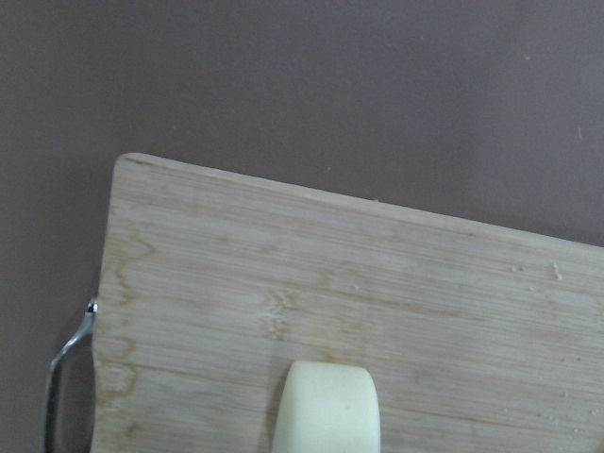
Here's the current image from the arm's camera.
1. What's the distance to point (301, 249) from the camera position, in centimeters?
17.3 cm.
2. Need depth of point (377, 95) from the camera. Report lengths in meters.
0.183 m.
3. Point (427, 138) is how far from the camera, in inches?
7.4 in.
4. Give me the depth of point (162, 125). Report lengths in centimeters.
17.9 cm.
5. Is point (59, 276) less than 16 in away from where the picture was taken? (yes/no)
Yes.
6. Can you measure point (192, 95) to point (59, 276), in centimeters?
9.7 cm.
